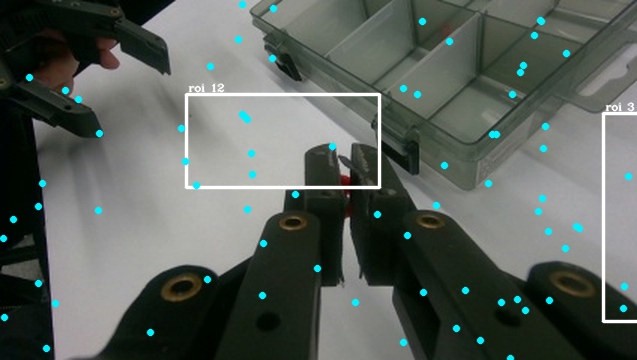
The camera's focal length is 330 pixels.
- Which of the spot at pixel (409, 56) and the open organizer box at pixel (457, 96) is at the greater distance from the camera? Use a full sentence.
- Between the spot at pixel (409, 56) and the open organizer box at pixel (457, 96), the greater distance from the camera belongs to the spot at pixel (409, 56).
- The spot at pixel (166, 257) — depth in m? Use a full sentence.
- Measured from the camera, the spot at pixel (166, 257) is 0.204 m away.
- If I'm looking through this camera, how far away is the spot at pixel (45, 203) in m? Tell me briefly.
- The spot at pixel (45, 203) sits 0.288 m from the camera.
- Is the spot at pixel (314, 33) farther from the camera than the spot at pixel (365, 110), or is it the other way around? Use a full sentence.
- As for the spot at pixel (314, 33) and the spot at pixel (365, 110), the farther away is the spot at pixel (314, 33).
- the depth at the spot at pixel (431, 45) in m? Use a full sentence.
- Seen from the camera, the spot at pixel (431, 45) lies at a depth of 0.204 m.
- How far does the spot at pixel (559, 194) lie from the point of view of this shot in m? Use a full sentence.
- Along the camera's viewing axis, the spot at pixel (559, 194) is 0.142 m out.
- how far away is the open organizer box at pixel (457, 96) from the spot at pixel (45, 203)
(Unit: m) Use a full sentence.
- A straight line from the spot at pixel (45, 203) to the open organizer box at pixel (457, 96) would be 0.344 m long.
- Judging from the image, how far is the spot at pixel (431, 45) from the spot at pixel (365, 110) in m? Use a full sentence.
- distance from the spot at pixel (431, 45) to the spot at pixel (365, 110) is roughly 0.068 m
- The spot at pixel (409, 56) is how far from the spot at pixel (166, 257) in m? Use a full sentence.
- The segment joining the spot at pixel (166, 257) and the spot at pixel (409, 56) has a length of 0.203 m.
